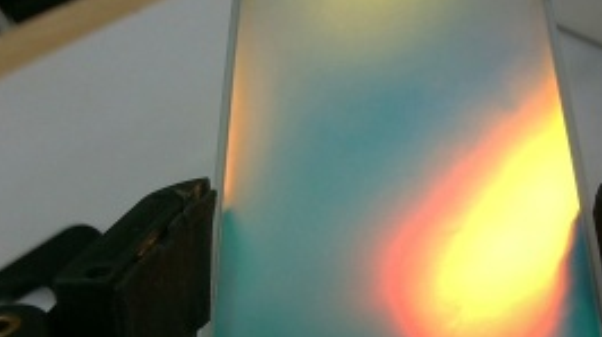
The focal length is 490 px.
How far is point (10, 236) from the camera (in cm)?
23.7
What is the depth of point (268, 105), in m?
0.101
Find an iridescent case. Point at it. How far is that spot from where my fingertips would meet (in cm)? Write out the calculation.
Where the fingertips would meet: at (397, 227), depth ≈ 11.4 cm
Iridescent case: at (406, 313), depth ≈ 8.5 cm
Ahead = object depth - fingertip depth = 8.5 - 11.4 = -2.9 cm
Right of the fingertips ≈ -0.1 cm
Down from the fingertips ≈ 1.3 cm
Distance = √(ahead² + right² + down²) = √((-2.9)² + (-0.1)² + 1.3²) = 3.2 cm
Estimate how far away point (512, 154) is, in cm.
9.4
